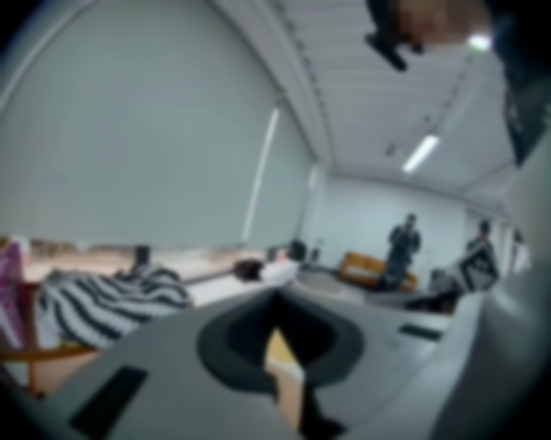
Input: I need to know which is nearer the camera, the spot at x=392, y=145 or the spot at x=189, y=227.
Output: The spot at x=189, y=227.
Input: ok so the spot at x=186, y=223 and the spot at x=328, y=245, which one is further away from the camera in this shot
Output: The spot at x=328, y=245.
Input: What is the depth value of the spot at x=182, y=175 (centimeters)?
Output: 69.2 cm.
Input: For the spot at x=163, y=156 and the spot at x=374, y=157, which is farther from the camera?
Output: The spot at x=374, y=157.
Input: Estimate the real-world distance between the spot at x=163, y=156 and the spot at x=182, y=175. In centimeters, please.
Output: 15.1 cm.
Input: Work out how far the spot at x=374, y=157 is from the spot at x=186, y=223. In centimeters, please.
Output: 368.4 cm.
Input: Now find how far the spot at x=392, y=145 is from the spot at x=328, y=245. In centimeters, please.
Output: 272.8 cm.
